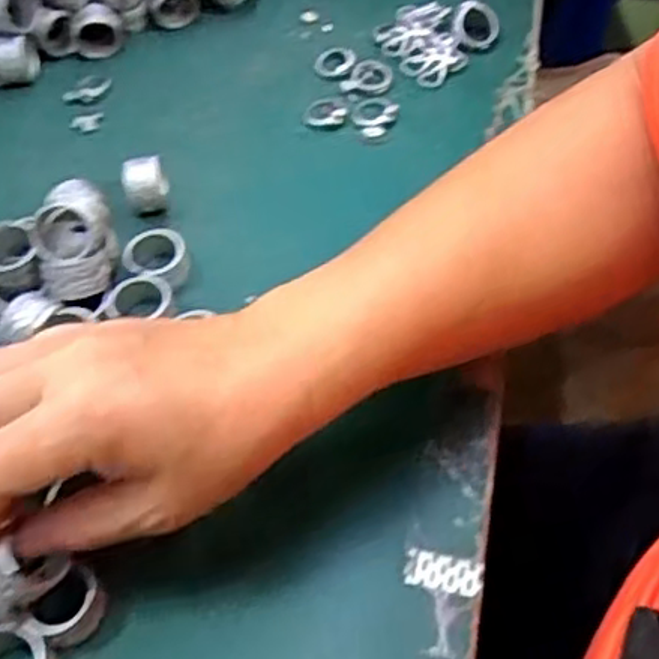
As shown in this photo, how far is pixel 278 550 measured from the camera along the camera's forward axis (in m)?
0.358

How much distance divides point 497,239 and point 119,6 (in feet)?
1.041

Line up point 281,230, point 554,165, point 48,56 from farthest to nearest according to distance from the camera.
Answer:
point 48,56, point 281,230, point 554,165

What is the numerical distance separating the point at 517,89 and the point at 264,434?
0.892 ft

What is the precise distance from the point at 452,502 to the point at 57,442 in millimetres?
158

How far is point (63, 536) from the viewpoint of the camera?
0.315m

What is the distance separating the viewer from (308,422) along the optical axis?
0.321 m

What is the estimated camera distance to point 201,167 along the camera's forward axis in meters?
0.476

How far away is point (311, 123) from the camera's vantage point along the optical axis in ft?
1.603

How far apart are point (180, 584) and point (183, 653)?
0.96 inches

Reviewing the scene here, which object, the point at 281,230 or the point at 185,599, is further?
the point at 281,230

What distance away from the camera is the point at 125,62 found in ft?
1.714

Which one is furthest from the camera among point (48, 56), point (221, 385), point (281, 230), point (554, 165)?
point (48, 56)

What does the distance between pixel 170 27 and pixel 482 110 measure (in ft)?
0.656

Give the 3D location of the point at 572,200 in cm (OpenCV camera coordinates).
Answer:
(8.9, -4.8, 33.2)

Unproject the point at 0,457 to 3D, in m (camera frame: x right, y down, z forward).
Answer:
(-0.104, 0.040, 0.292)

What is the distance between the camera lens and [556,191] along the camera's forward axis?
333 millimetres

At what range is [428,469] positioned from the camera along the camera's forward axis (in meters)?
0.375

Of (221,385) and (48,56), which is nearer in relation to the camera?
(221,385)

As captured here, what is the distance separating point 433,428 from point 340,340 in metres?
0.086

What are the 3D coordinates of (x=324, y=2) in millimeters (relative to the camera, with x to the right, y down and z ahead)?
(-3, -197, 538)

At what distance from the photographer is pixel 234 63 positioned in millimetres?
520

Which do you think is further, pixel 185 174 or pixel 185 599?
pixel 185 174
